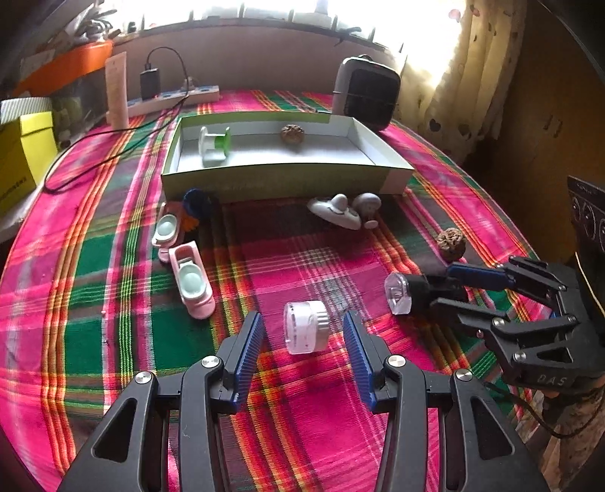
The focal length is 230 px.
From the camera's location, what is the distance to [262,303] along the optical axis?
13.6 centimetres

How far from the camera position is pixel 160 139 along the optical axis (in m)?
0.248

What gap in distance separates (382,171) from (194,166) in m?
0.189

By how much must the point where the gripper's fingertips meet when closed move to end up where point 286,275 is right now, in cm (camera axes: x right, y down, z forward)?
(-1.0, -2.3, 2.1)

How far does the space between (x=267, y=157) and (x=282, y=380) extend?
0.220 metres

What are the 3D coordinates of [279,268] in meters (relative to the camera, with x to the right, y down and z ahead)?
(-0.015, 0.007, 0.155)

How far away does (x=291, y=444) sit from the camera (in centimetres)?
8.8

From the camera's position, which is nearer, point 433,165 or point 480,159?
point 433,165

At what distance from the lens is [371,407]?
0.208ft

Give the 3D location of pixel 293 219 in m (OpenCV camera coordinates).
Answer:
(-0.007, -0.030, 0.186)

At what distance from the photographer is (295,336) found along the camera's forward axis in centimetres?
10.4

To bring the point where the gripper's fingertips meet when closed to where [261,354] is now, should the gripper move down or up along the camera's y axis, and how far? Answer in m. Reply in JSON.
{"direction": "down", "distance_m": 0.018}

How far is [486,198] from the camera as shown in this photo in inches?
12.76

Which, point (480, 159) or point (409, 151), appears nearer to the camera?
point (409, 151)

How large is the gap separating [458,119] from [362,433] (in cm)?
99.7

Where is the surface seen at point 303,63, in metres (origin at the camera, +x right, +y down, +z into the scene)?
(0.003, -0.566, 0.506)

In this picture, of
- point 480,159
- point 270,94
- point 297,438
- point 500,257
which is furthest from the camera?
point 480,159

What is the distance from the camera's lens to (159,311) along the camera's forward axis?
4.69 inches

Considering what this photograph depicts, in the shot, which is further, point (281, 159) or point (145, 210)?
point (281, 159)

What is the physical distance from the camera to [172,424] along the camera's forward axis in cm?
8.2

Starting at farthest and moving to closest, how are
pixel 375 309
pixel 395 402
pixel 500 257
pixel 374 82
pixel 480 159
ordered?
pixel 480 159 → pixel 374 82 → pixel 500 257 → pixel 375 309 → pixel 395 402

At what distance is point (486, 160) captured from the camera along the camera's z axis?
0.758 meters

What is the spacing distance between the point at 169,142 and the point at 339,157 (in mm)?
223

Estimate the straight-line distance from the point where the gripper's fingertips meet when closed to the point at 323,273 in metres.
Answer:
0.039

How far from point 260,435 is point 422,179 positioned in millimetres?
341

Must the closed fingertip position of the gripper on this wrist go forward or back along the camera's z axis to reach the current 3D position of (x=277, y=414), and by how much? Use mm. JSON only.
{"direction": "back", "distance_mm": 33}

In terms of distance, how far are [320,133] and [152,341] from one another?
320 millimetres
